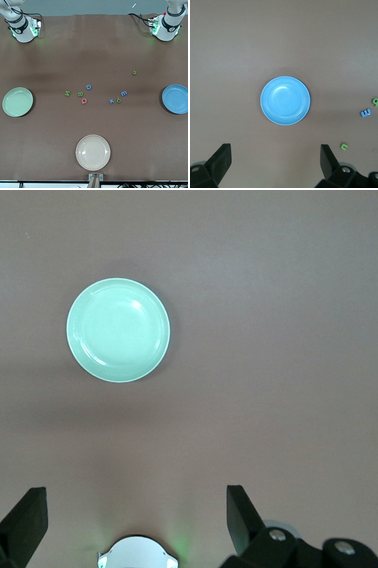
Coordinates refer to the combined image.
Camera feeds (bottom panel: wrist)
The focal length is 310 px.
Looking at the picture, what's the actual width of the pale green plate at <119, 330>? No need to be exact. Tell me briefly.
20 cm or so.

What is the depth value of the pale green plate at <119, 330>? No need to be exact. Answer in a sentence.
The depth is 60 cm.

